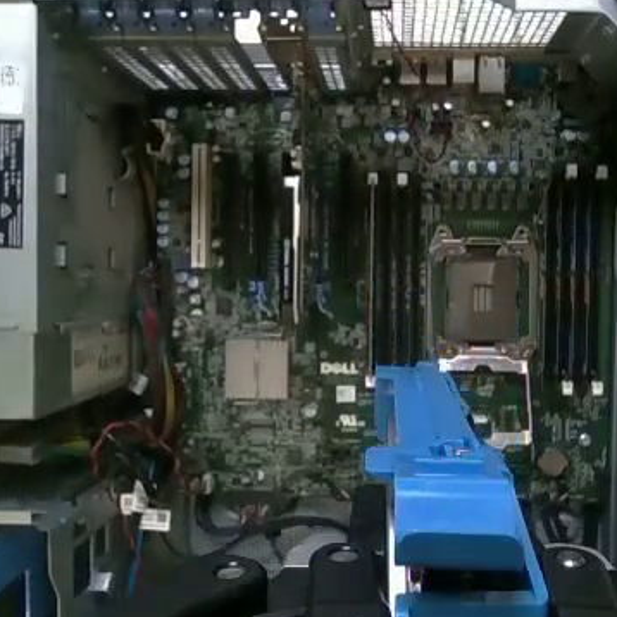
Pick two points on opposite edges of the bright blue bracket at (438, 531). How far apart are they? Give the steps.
True size ≈ 2.1 cm
Edge pixels: (394, 539), (521, 517)
Size in pixels = √((521 − 394)² + (539 − 517)²) = 129 px
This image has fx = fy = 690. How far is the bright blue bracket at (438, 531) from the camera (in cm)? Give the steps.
Depth = focal length × true size ÷ size in pixels = 690 × 2.1 ÷ 129 = 11.2 cm
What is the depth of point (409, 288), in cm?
48.2
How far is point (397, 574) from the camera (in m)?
0.106
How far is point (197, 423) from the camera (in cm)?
49.1
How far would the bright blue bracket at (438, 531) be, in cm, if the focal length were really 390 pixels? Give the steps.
Depth = focal length × true size ÷ size in pixels = 390 × 2.1 ÷ 129 = 6.3 cm
